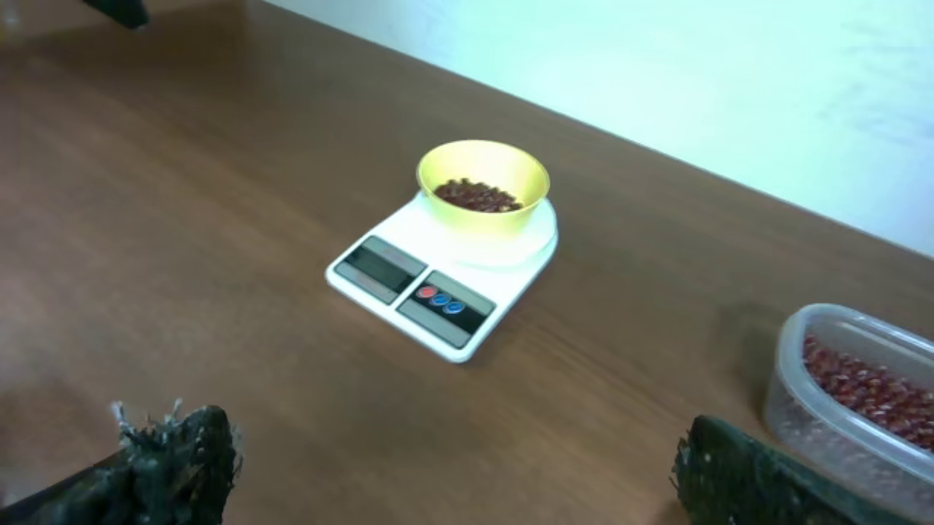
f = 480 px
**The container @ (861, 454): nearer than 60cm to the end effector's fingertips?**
yes

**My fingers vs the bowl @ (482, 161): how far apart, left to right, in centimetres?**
1.7 to the right

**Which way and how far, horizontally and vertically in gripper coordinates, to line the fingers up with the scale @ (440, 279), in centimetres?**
2.2 to the left, 11.8 down

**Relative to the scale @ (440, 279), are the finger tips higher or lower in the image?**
lower

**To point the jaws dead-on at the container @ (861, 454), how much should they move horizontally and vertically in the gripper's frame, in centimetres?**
26.4 to the right, 17.5 down

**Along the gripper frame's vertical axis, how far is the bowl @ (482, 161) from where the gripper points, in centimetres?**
3.6 down

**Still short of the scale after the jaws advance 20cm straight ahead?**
yes

